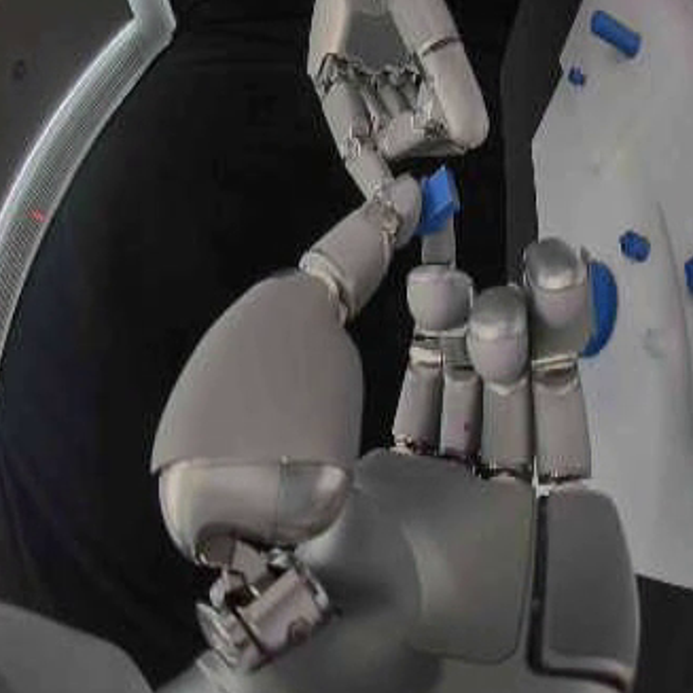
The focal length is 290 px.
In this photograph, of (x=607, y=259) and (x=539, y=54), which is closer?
(x=607, y=259)

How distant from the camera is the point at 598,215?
0.159 meters

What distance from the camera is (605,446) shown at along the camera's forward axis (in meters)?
0.137

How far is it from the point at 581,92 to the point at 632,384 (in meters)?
0.222

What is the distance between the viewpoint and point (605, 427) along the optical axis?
0.460ft

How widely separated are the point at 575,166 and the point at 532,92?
23.3 centimetres

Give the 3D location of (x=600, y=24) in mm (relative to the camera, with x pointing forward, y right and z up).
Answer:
(83, 165, 163)

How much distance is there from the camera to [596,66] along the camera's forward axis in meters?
0.129

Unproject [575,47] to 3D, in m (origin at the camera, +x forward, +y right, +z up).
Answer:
(0.155, 0.227, 0.234)

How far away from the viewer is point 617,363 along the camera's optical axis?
0.439 feet

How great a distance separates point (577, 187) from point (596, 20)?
132 millimetres

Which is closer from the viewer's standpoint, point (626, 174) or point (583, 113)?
point (626, 174)

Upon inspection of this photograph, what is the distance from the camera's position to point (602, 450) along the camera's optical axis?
0.139 meters

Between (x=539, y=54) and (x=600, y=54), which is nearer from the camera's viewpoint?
(x=600, y=54)

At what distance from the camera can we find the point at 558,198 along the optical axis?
0.231 m

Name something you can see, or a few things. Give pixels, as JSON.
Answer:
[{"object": "small blue block", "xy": [437, 196]}]

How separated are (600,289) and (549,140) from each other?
0.211 meters

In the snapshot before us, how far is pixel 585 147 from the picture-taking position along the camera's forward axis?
0.169 meters
